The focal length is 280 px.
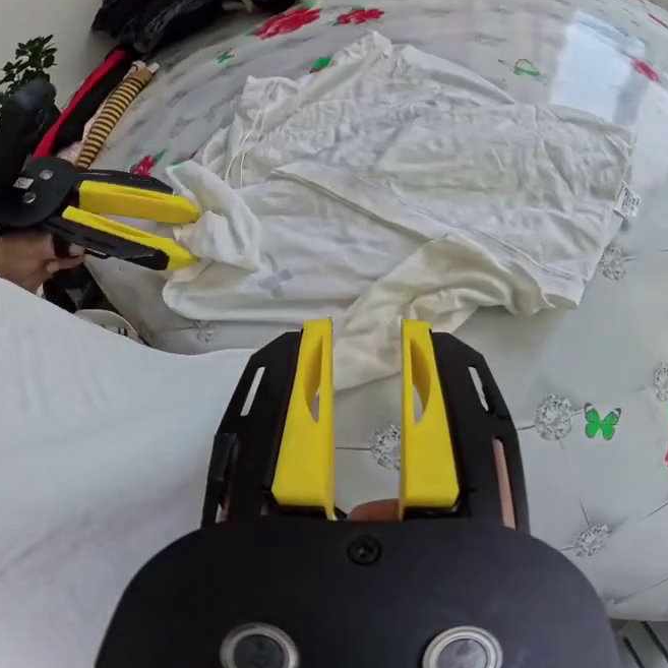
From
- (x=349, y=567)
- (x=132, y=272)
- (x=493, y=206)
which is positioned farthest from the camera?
(x=132, y=272)

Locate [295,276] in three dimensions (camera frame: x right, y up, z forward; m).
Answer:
(-0.034, 0.050, 0.244)

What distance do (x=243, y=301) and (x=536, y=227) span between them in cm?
26.6

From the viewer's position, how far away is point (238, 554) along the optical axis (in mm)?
44

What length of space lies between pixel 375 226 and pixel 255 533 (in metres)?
0.236

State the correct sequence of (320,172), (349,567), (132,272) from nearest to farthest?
(349,567) → (320,172) → (132,272)

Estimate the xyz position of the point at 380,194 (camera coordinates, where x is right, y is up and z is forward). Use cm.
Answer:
(4.1, 12.6, 23.9)

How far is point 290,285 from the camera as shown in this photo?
0.795 ft

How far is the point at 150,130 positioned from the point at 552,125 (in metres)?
0.661

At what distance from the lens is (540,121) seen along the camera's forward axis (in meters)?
0.198

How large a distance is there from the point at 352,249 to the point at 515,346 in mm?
155

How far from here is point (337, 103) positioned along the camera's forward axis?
27.5 centimetres

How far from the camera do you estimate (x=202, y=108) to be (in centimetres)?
37.2

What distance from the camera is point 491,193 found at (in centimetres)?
21.1

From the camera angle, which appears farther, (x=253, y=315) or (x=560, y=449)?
(x=253, y=315)

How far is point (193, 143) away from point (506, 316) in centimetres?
47.0

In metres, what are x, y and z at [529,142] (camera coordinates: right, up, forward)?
(0.188, 0.188, 0.201)

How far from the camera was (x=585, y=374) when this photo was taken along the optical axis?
0.557 feet

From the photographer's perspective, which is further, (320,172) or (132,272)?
(132,272)

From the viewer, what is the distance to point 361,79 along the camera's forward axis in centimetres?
27.1

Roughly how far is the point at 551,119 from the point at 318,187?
0.264 meters

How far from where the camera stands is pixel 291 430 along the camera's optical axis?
0.075 meters
